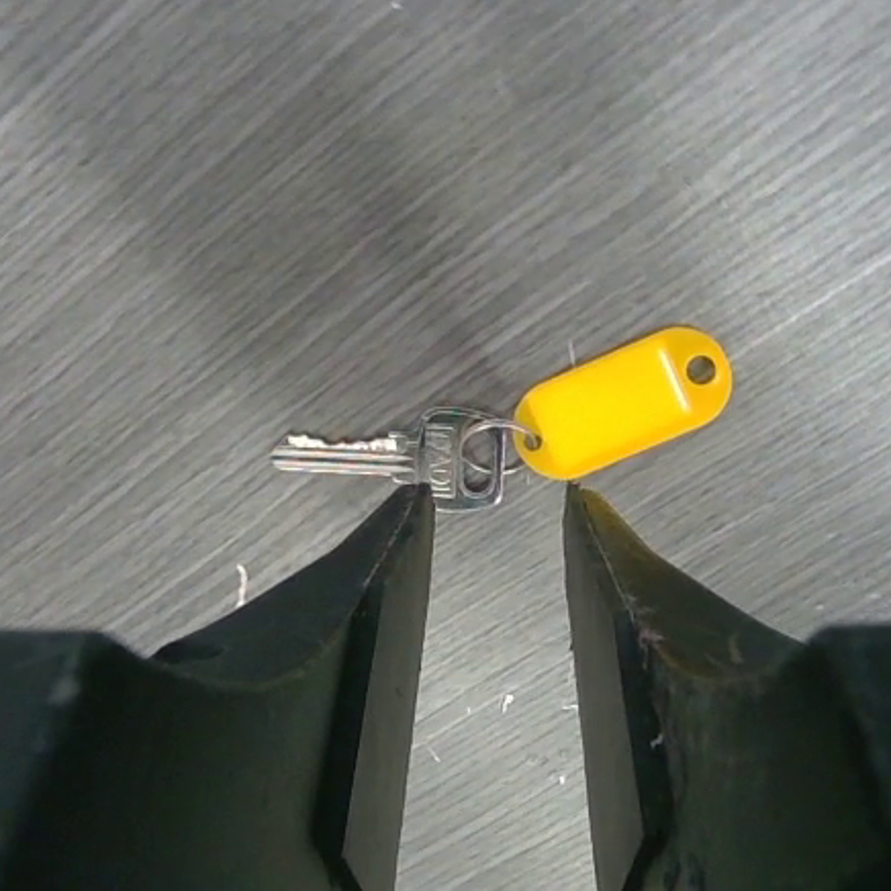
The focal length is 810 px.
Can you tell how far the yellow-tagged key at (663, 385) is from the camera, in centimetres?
17.3 centimetres.
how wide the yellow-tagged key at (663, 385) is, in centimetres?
2.2 centimetres.
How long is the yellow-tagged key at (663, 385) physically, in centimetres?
4.9 centimetres.
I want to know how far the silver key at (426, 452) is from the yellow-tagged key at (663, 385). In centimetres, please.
5.5 centimetres.
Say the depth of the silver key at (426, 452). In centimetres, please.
18.2 centimetres.
